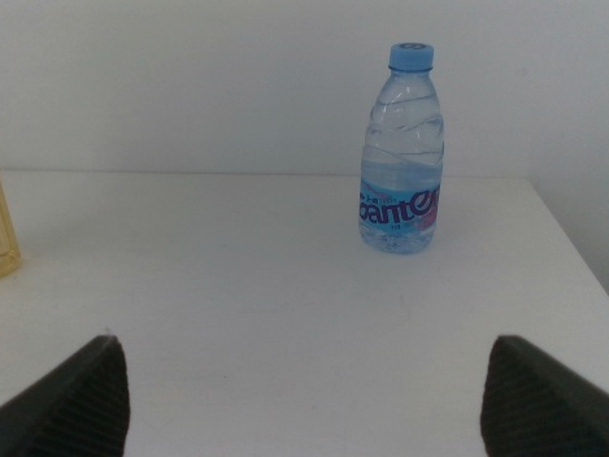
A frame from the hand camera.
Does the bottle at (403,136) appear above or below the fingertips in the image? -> above
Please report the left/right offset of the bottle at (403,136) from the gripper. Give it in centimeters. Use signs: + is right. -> 8.8
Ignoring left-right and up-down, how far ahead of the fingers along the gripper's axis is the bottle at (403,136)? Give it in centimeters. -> 33.6
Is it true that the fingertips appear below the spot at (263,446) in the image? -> no
